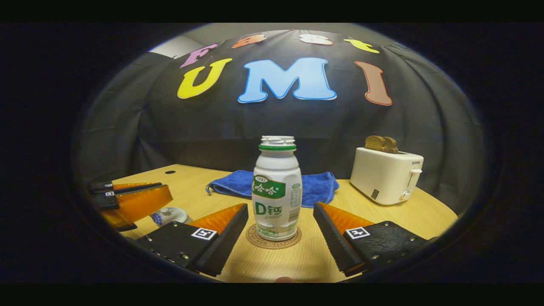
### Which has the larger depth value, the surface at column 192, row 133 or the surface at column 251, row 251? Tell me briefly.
Probably the surface at column 192, row 133.

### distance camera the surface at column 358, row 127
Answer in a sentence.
I'd estimate 364 mm.

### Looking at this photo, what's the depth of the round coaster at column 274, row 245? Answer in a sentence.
I'd say 155 mm.

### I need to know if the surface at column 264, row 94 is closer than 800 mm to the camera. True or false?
true

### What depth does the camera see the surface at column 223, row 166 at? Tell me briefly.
Approximately 568 mm.

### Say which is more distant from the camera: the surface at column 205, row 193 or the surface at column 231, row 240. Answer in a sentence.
My answer is the surface at column 205, row 193.

